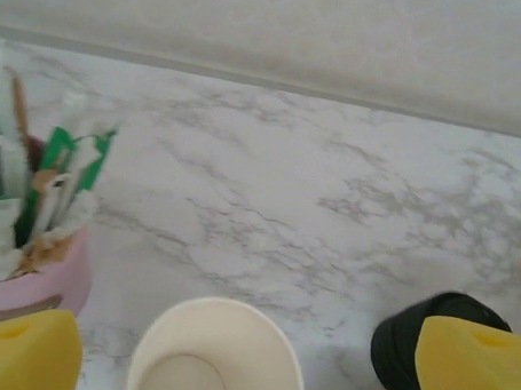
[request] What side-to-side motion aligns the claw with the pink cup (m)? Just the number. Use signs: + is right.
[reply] -0.128
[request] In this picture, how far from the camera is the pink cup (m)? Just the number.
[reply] 0.301
